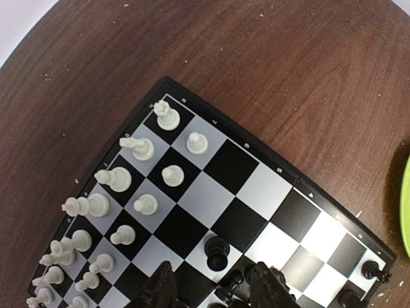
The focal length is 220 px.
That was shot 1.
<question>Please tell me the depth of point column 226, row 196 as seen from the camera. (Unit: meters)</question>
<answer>0.159</answer>
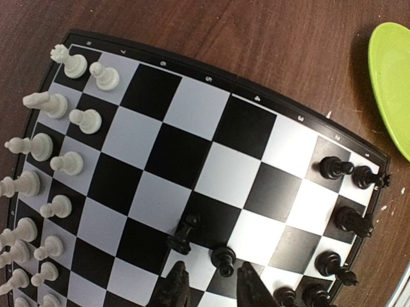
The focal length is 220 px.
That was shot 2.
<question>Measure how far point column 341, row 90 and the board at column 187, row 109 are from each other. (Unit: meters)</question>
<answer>0.127</answer>
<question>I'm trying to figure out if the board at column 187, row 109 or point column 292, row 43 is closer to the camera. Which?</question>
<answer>board at column 187, row 109</answer>
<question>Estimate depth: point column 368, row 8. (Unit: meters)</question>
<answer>0.154</answer>
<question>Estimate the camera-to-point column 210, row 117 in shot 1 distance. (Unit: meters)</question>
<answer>0.170</answer>
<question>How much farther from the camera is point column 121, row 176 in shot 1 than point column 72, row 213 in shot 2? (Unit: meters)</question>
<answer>0.032</answer>
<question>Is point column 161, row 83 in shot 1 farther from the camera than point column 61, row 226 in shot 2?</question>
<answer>yes</answer>
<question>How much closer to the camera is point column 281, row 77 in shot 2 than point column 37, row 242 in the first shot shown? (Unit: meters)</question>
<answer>0.027</answer>
